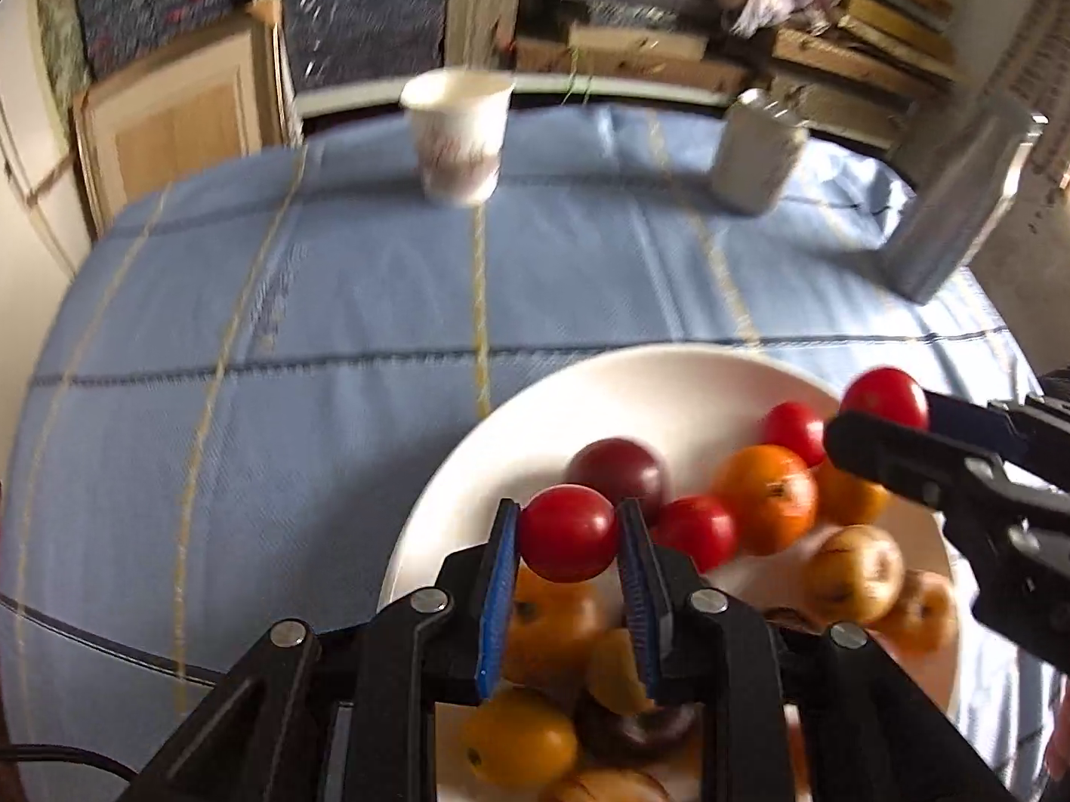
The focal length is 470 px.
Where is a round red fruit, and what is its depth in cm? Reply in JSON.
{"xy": [793, 424], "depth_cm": 18.8}
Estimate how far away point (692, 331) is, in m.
0.256
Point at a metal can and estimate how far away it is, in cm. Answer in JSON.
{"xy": [763, 138], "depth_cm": 27.4}
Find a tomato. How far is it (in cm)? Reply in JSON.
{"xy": [566, 527], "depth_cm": 10.7}
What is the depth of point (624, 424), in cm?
19.9
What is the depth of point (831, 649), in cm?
6.2
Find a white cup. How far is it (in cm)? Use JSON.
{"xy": [457, 108], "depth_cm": 23.0}
